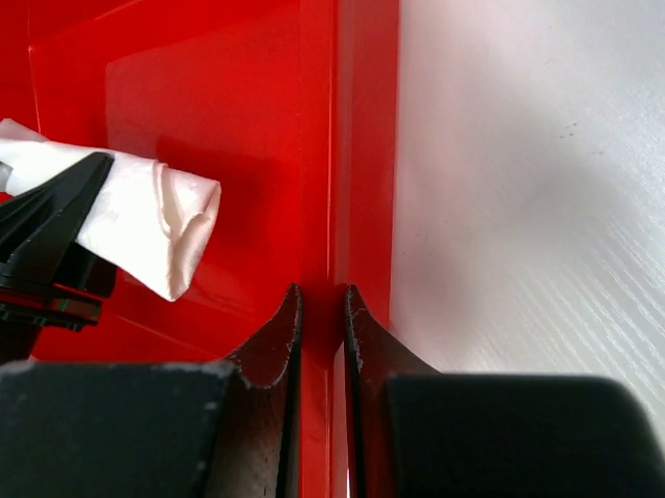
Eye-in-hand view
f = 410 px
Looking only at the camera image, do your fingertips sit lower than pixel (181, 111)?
yes
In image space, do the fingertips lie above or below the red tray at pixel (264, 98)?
below
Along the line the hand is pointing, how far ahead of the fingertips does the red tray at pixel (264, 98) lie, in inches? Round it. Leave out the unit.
5
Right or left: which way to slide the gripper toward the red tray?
left
